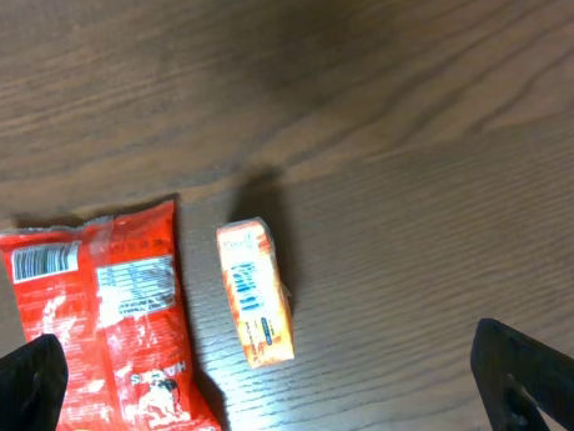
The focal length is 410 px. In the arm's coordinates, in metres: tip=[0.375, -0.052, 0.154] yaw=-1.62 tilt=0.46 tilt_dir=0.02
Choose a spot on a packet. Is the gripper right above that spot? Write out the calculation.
Packet: pixel (252, 282)
Going straight down, the gripper lands at: (267, 289)
Gap right in the image ≈ -0.007 m
Gap up in the image ≈ 0.004 m
Image right, in the arm's axes = (cos(yaw), sin(yaw)) = (cos(-1.62), sin(-1.62)) = (-0.049, -0.999)
Image up, in the arm's axes = (-sin(yaw), cos(yaw)) = (0.999, -0.049)
Move = gap right × image right + gap up × image up = -0.007 × (-0.049, -0.999) + 0.004 × (0.999, -0.049) = (0.004, 0.007) m
Target = tip + move = (0.375, -0.052) + (0.004, 0.007) = (0.379, -0.045) m
Distance to move = √(0.004² + 0.007²) = 0.008 m
Lined up (within 0.02 m)? 0.008 < 0.02, so yes
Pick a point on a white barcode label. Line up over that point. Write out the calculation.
White barcode label: pixel (44, 260)
Going straight down, the gripper lands at: (267, 289)
Gap right in the image ≈ -0.130 m
Gap up in the image ≈ 0.012 m
Image right, in the arm's axes = (cos(yaw), sin(yaw)) = (cos(-1.62), sin(-1.62)) = (-0.049, -0.999)
Image up, in the arm's axes = (-sin(yaw), cos(yaw)) = (0.999, -0.049)
Move = gap right × image right + gap up × image up = -0.130 × (-0.049, -0.999) + 0.012 × (0.999, -0.049) = (0.018, 0.129) m
Target = tip + move = (0.375, -0.052) + (0.018, 0.129) = (0.393, 0.077) m
Distance to move = √(0.018² + 0.129²) = 0.130 m
Lined up before the move (within 0.02 m)? 0.130 ≥ 0.02, so no
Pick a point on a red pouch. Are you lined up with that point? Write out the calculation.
Red pouch: pixel (91, 272)
Going straight down, the gripper lands at: (267, 289)
Gap right in the image ≈ -0.100 m
Gap up in the image ≈ 0.005 m
Image right, in the arm's axes = (cos(yaw), sin(yaw)) = (cos(-1.62), sin(-1.62)) = (-0.049, -0.999)
Image up, in the arm's axes = (-sin(yaw), cos(yaw)) = (0.999, -0.049)
Move = gap right × image right + gap up × image up = -0.100 × (-0.049, -0.999) + 0.005 × (0.999, -0.049) = (0.010, 0.100) m
Target = tip + move = (0.375, -0.052) + (0.010, 0.100) = (0.385, 0.048) m
Distance to move = √(0.010² + 0.100²) = 0.100 m
Lined up (within 0.02 m)? 0.100 ≥ 0.02, so no
